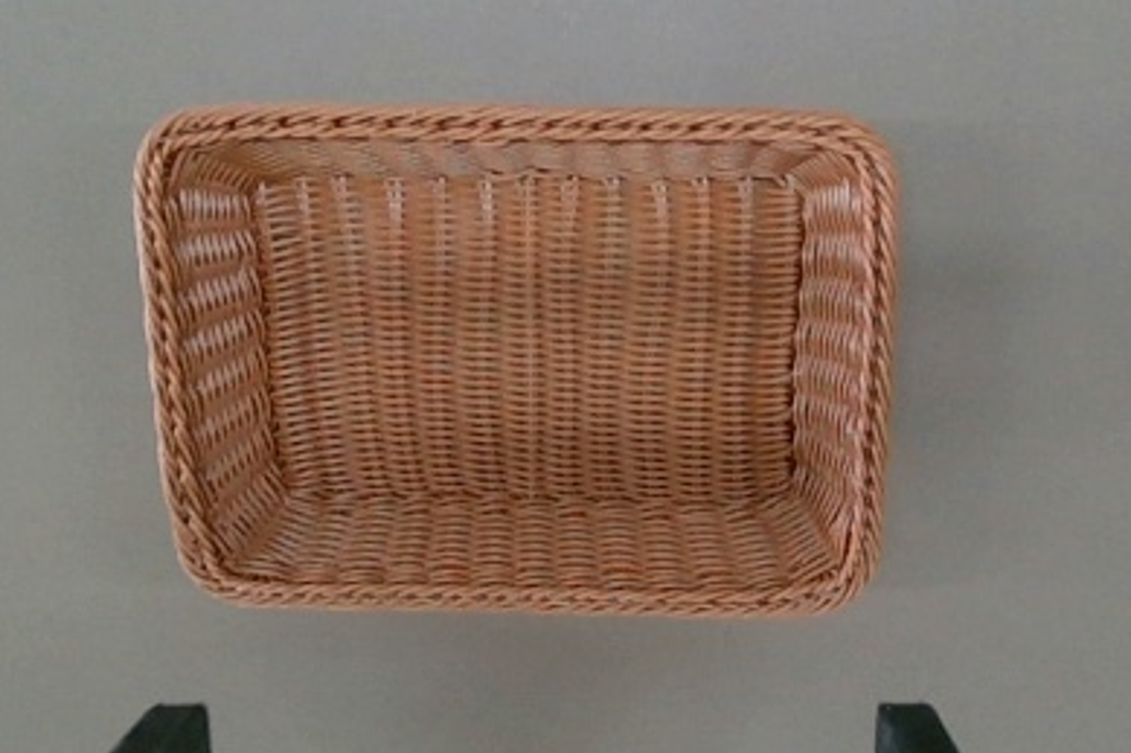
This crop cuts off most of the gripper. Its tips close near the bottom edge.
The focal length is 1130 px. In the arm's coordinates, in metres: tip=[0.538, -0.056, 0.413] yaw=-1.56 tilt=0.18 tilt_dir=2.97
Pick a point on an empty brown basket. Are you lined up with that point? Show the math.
Empty brown basket: at (516, 359)
Where the gripper would land: (621, 211)
Offset right in the picture ≈ -0.055 m
Offset up in the picture ≈ -0.076 m
Picture right, in the arm's axes = (cos(yaw), sin(yaw)) = (cos(-1.56), sin(-1.56)) = (0.011, -1.000)
Picture up, in the arm's axes = (-sin(yaw), cos(yaw)) = (1.000, 0.011)
Move = offset right × picture right + offset up × picture up = -0.055 × (0.011, -1.000) + (-0.076) × (1.000, 0.011) = (-0.077, 0.054) m
Target = tip + move = (0.538, -0.056) + (-0.077, 0.054) = (0.461, -0.002) m
Distance to move = √((-0.077)² + 0.054²) = 0.094 m
Lined up (within 0.02 m)? 0.094 ≥ 0.02, so no
